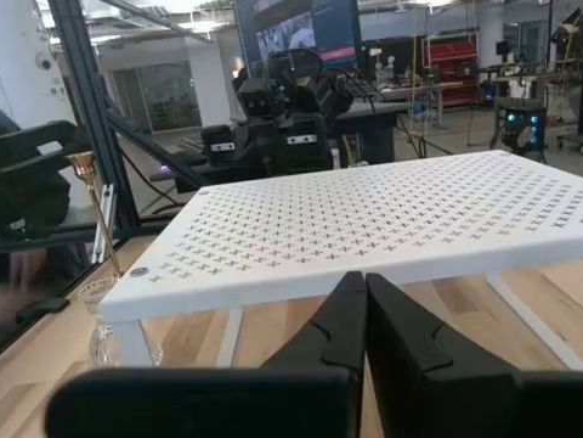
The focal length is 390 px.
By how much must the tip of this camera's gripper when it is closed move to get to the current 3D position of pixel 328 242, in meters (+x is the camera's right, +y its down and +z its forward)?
(0.001, -0.006, 0.121)

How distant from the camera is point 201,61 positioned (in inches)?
156.35

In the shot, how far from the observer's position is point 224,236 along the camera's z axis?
0.26 metres

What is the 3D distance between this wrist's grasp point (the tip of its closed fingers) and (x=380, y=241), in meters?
0.12

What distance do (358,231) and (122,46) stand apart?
4397mm

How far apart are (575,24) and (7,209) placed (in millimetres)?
4684

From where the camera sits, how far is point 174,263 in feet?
0.76

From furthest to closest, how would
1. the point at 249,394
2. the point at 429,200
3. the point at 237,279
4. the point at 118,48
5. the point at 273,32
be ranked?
the point at 118,48 → the point at 273,32 → the point at 429,200 → the point at 237,279 → the point at 249,394

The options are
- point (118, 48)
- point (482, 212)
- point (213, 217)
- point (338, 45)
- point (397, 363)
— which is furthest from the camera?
point (118, 48)

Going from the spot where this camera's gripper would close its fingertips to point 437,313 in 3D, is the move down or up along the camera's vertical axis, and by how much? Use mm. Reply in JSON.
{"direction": "down", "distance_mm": 79}

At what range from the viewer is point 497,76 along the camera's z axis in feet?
13.22

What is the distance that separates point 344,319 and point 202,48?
4309 mm

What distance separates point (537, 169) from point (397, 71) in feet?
14.21

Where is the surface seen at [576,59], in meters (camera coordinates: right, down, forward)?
(2.778, -1.562, 3.595)

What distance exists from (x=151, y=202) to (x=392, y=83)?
12.941ft

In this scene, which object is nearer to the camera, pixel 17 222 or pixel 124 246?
pixel 124 246

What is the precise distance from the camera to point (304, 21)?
1078 millimetres

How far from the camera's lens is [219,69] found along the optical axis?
13.095 ft

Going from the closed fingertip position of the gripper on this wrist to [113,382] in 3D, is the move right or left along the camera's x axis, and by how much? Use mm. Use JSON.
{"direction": "left", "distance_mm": 36}

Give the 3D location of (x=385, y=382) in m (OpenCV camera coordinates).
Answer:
(0.019, 0.033, 0.078)

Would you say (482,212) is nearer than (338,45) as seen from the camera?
Yes

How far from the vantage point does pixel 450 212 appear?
24.6 cm

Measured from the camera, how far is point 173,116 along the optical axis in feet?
13.46

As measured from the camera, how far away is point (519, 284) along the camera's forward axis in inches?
16.75

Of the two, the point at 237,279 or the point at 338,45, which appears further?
the point at 338,45

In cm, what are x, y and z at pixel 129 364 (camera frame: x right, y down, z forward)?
(-8.1, 7.3, 20.5)

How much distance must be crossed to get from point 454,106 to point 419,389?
4853 mm
